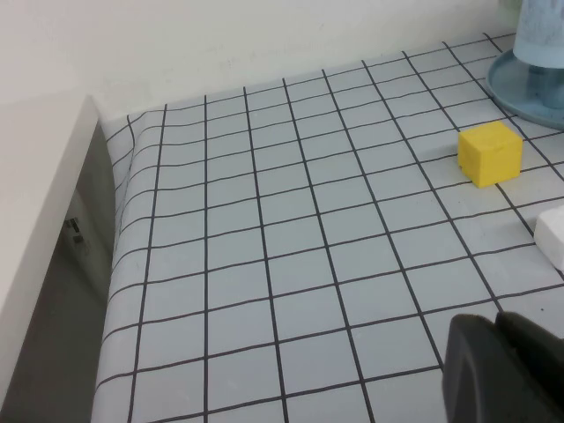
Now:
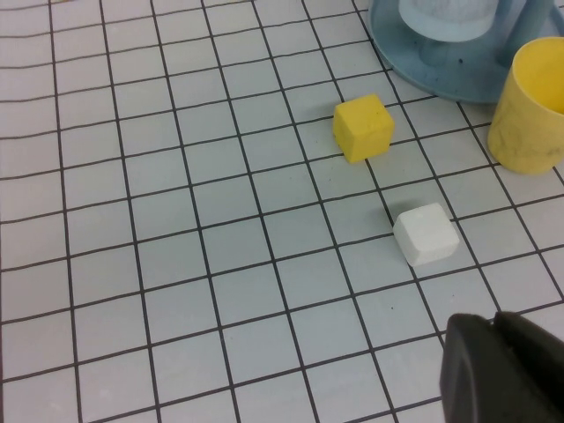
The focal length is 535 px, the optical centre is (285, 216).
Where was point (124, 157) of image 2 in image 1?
[259, 197]
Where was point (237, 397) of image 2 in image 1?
[368, 390]
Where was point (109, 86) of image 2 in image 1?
[250, 151]
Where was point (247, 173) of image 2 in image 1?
[372, 201]
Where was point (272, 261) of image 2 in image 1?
[401, 270]
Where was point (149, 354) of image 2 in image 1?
[276, 350]
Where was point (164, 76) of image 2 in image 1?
[296, 140]
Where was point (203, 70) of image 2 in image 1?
[330, 132]
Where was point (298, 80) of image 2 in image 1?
[420, 131]
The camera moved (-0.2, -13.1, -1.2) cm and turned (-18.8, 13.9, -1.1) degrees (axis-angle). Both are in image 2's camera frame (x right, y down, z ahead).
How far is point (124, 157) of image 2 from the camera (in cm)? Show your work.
Match in image 1: (259, 197)
Lens distortion: small
Corrected for the turn = (259, 197) rotated by (18.8, -13.9, 1.1) degrees = (119, 4)
Parallax in y = 4 − 157 = -153 px
Pixels from centre = 4 − 216 = -212 px
Depth = (focal length × move down − pixels from centre × move ahead) ÷ parallax = (535 × (-13.1) − (-212) × (-1.2)) ÷ (-153) = (-7008.5 − 254.4) ÷ (-153) = -7262.9 ÷ (-153) = 47.5 cm
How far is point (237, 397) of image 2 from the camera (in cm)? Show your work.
Match in image 1: (368, 390)
Lens distortion: small
Corrected for the turn = (368, 390) rotated by (18.8, -13.9, 1.1) degrees = (234, 208)
Parallax in y = 208 − 397 = -189 px
Pixels from centre = 208 − 216 = -8 px
Depth = (focal length × move down − pixels from centre × move ahead) ÷ parallax = (535 × (-13.1) − (-8) × (-1.2)) ÷ (-189) = (-7008.5 − 9.6) ÷ (-189) = -7018.1 ÷ (-189) = 37.1 cm
